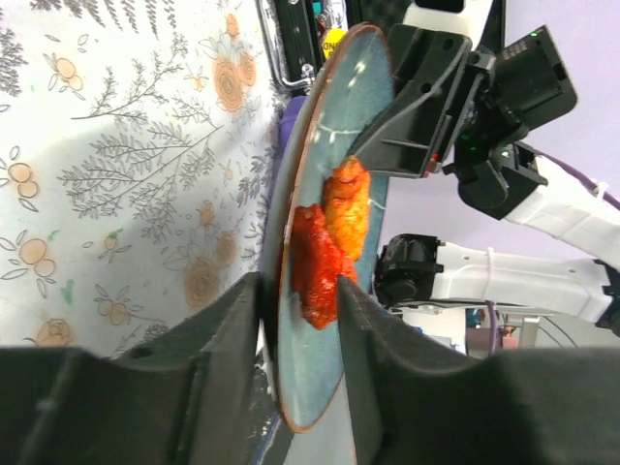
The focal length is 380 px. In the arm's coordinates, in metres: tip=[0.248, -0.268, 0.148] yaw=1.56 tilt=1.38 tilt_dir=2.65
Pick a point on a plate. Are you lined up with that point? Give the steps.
Plate: pixel (352, 89)
Going straight down, the gripper lands at: (76, 286)
Error right in the picture ≈ 0.042 m
Error up in the picture ≈ 0.103 m
Picture right, in the arm's axes = (cos(yaw), sin(yaw)) = (cos(1.56), sin(1.56)) = (0.011, 1.000)
Picture up, in the arm's axes = (-sin(yaw), cos(yaw)) = (-1.000, 0.011)
Move = error right * picture right + error up * picture up = 0.042 * (0.011, 1.000) + 0.103 * (-1.000, 0.011) = (-0.103, 0.043) m
New position = tip + move = (0.248, -0.268) + (-0.103, 0.043) = (0.145, -0.225) m
Length of the move = sqrt((-0.103)^2 + 0.043^2) = 0.112 m
Lined up (within 0.02 m)? 0.112 >= 0.02, so no
